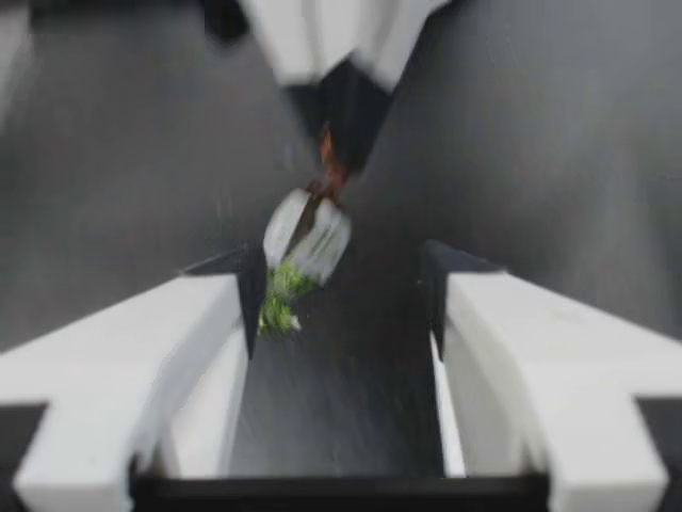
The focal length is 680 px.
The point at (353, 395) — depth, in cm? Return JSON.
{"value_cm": 36.9}
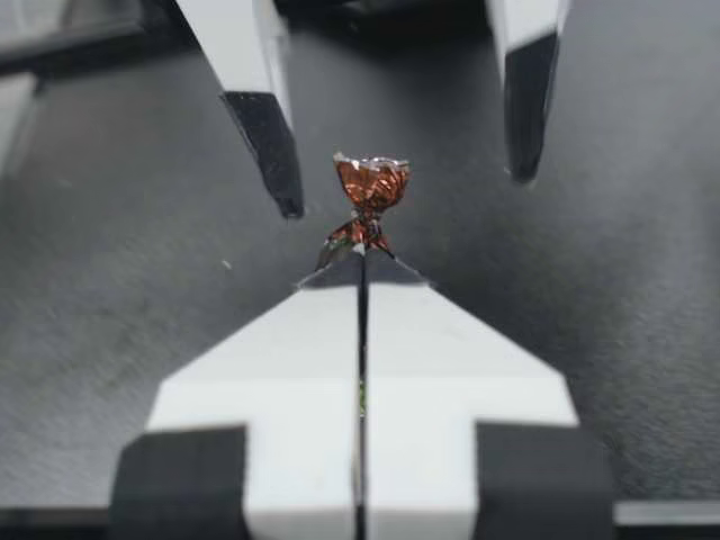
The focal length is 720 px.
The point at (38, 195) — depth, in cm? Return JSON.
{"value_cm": 52.6}
